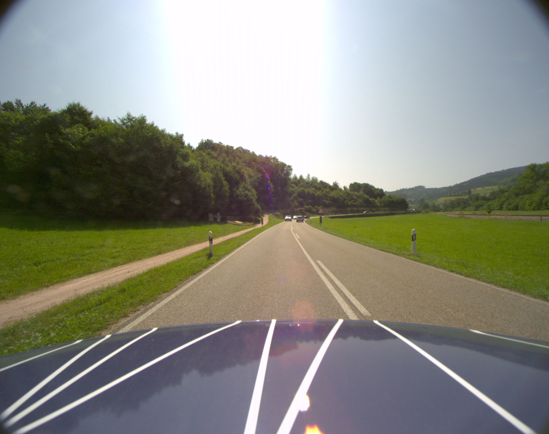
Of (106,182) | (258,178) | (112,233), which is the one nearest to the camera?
(112,233)

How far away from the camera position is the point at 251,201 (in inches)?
1881

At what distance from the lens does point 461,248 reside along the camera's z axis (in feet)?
37.6

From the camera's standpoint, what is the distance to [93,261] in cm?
795

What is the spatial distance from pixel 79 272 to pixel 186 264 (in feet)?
11.2

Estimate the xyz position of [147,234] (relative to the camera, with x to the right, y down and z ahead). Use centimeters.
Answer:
(-1110, 157, 1713)

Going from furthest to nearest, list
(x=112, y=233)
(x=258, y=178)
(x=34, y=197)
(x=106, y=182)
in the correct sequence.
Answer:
(x=258, y=178) > (x=34, y=197) > (x=106, y=182) > (x=112, y=233)

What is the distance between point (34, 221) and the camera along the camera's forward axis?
1901 centimetres

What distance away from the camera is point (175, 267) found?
6.76 m

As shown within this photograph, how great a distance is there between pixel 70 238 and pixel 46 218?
1206 cm

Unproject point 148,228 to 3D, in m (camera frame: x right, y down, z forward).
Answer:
(-14.80, 1.34, 23.02)

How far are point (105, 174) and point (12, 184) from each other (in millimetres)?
13227

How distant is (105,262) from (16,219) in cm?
2139

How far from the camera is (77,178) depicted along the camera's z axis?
77.9 ft

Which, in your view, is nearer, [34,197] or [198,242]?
[198,242]

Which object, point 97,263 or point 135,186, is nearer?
point 97,263

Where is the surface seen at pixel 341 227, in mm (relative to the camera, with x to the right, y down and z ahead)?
(11126, 1845, 32873)

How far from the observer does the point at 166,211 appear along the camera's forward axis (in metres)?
29.3

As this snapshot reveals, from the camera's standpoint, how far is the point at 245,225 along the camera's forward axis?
38.8m

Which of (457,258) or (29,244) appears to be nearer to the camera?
(457,258)

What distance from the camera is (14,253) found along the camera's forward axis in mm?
8422

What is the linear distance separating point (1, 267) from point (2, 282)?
4.76 ft

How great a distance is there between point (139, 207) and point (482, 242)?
33.6m
